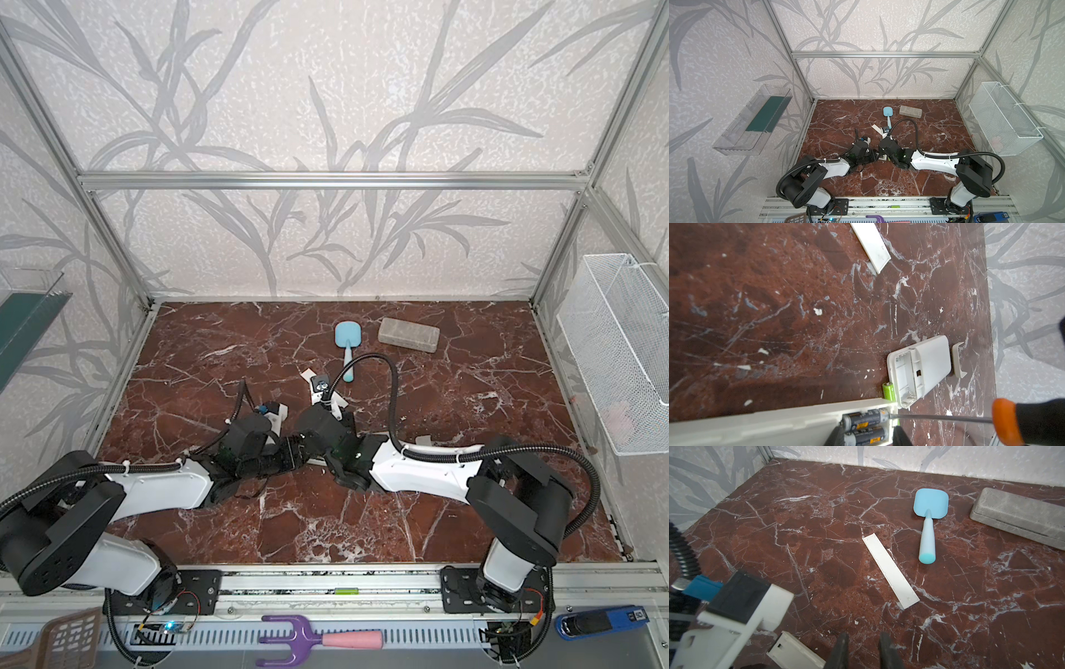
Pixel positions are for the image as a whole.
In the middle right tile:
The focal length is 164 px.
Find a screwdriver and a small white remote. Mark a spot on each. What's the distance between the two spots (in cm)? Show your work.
Screwdriver: pixel (1006, 425), depth ≈ 6.7 cm
Small white remote: pixel (925, 366), depth ≈ 18.2 cm
Offset across the image ≈ 1.0 cm
Depth offset = 18.2 - 6.7 = 11.5 cm
Straight-line distance = sqrt(offset across the image^2 + depth offset^2) = sqrt(1.0^2 + 11.5^2) = 11.5 cm
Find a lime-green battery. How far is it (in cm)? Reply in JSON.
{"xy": [888, 393], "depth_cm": 15.4}
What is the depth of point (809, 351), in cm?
11.0
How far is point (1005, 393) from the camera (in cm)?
56.5
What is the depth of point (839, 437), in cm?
8.7
